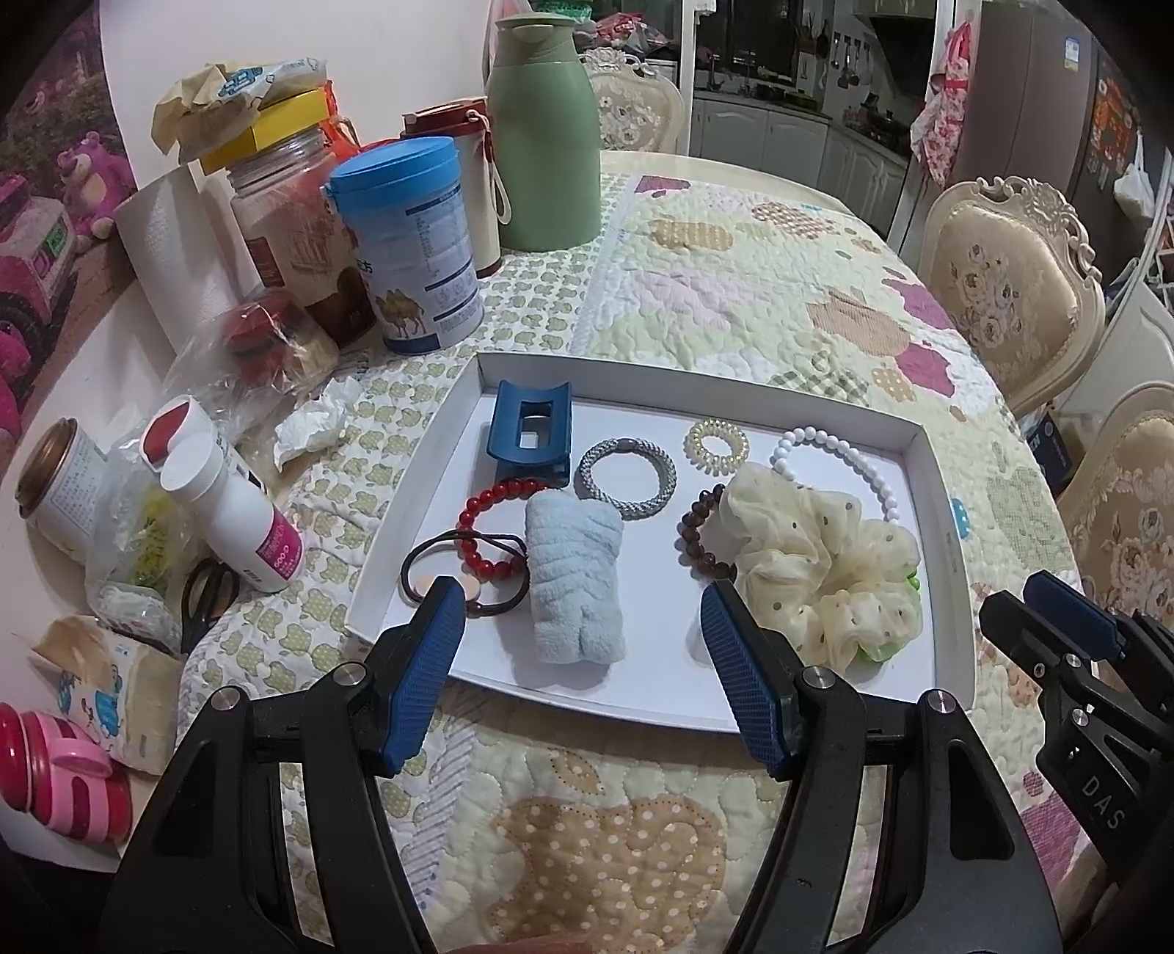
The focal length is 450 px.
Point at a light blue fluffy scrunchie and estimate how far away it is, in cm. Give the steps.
Location: (572, 538)
Opposite edges: (573, 495), (577, 661)
Apparent span = √((577 − 573)² + (661 − 495)²) = 166 px
Physical span ≈ 7.9 cm
Distance = focal length × physical span ÷ apparent span = 450 × 7.9 ÷ 166 = 21.4 cm
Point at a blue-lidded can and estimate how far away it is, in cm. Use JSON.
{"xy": [397, 197], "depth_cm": 25.3}
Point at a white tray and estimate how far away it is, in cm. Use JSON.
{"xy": [666, 680], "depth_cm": 20.8}
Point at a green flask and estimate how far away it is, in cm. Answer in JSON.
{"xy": [544, 111], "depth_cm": 34.0}
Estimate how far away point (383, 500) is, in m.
0.278
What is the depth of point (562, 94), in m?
0.333
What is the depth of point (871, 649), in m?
0.178
